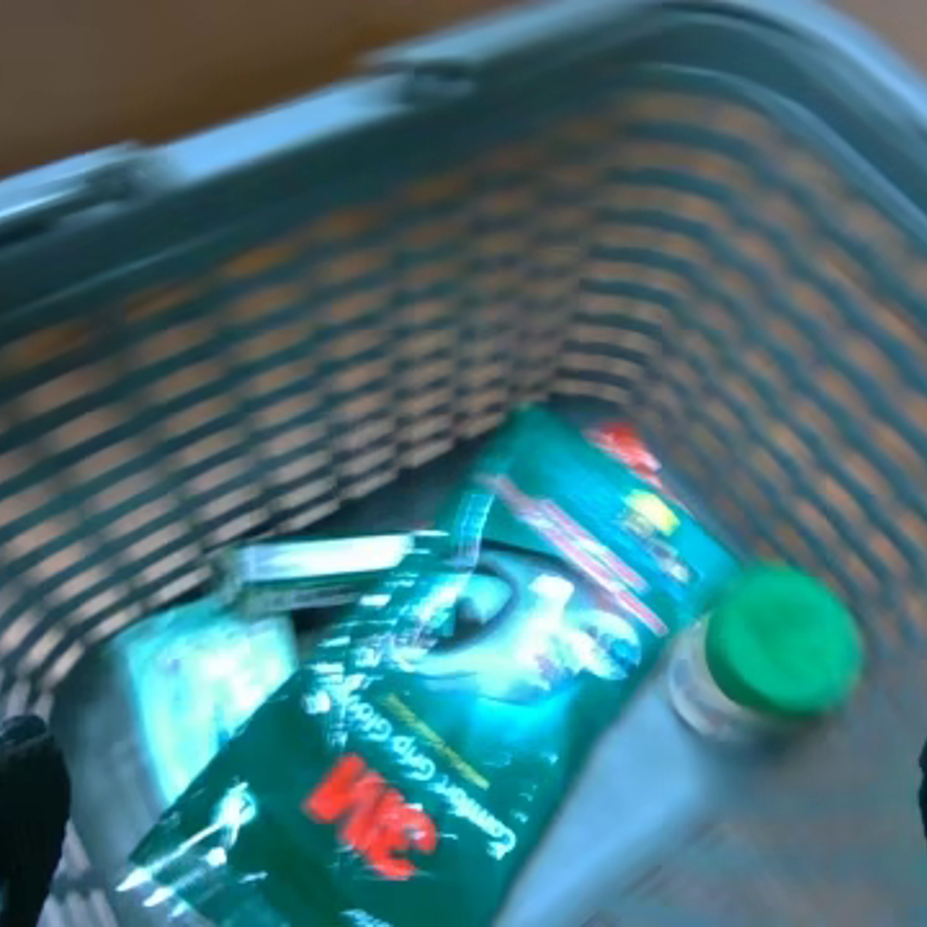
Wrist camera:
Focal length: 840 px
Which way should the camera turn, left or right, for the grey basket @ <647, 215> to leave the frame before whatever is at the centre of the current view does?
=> left
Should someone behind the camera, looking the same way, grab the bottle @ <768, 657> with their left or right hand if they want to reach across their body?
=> left
